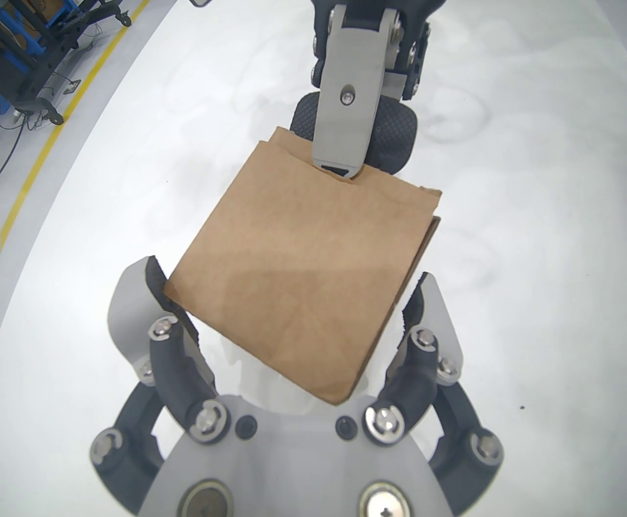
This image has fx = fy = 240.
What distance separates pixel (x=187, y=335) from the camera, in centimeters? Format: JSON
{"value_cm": 8.5}
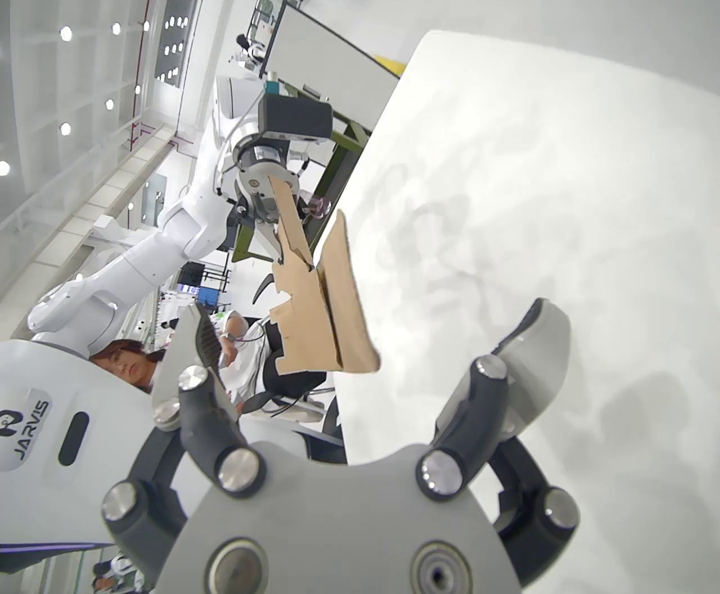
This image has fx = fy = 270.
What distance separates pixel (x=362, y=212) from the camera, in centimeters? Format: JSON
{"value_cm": 58.3}
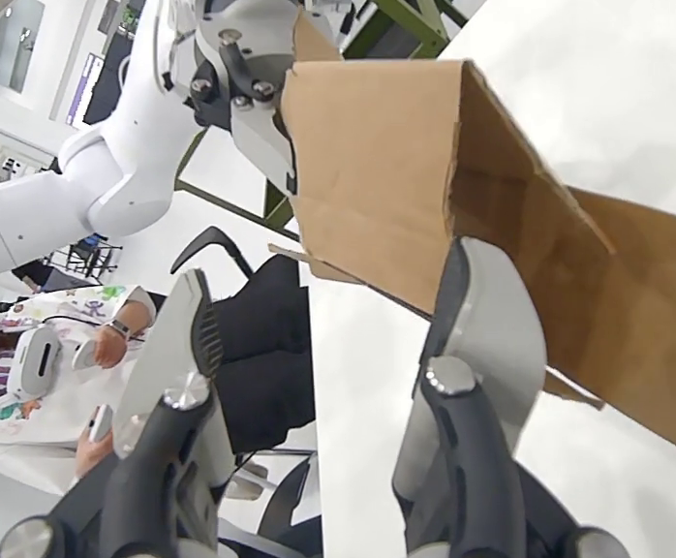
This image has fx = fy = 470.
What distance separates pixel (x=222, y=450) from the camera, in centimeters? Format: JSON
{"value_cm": 8.3}
